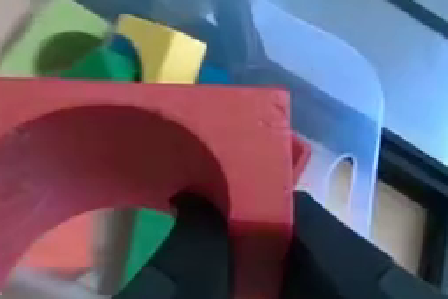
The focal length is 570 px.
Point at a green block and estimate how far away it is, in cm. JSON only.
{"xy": [64, 34], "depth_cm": 25.0}
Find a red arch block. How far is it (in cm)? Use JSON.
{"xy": [48, 150], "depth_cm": 10.8}
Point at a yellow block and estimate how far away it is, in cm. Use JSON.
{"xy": [169, 51], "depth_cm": 23.5}
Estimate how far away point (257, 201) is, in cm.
9.1
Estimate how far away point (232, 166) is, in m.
0.096
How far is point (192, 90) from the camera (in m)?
0.106
